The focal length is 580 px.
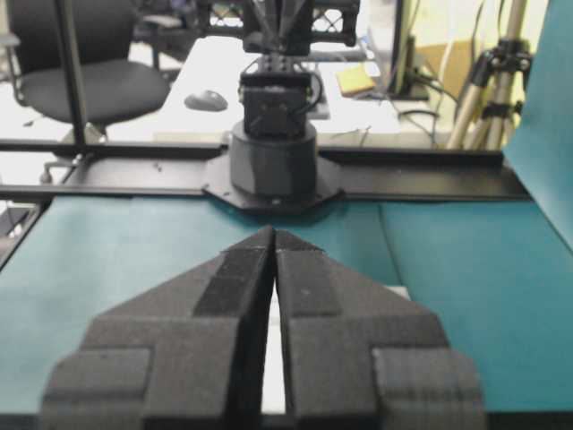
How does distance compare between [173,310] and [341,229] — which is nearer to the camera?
[173,310]

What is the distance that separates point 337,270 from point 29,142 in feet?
2.723

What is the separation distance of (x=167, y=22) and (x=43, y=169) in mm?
2382

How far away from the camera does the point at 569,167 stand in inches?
26.79

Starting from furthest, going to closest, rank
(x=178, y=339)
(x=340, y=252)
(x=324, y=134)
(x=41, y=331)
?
(x=324, y=134)
(x=340, y=252)
(x=41, y=331)
(x=178, y=339)

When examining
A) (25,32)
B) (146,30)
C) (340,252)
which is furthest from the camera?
(146,30)

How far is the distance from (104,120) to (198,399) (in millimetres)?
1782

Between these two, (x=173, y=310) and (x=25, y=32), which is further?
(x=25, y=32)

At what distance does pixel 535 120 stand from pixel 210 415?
77.9cm

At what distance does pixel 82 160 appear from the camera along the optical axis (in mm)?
824

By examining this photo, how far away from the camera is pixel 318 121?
1137 mm

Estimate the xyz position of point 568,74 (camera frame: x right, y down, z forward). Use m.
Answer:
(0.326, -0.170, 0.663)

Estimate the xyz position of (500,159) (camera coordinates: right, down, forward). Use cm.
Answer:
(34.1, -10.0, 91.1)

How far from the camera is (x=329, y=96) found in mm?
1267

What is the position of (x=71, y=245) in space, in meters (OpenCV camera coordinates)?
(-0.238, 0.025, 0.655)

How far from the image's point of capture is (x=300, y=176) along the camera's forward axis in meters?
0.729

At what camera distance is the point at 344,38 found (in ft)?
2.108

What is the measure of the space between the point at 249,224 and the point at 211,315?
2.067 feet

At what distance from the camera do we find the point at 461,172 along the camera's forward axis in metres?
0.878

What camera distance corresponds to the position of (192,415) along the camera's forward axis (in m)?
0.079

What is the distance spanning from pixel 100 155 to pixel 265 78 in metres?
0.310

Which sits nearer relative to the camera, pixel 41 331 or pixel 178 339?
pixel 178 339

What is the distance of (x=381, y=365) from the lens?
0.078 meters
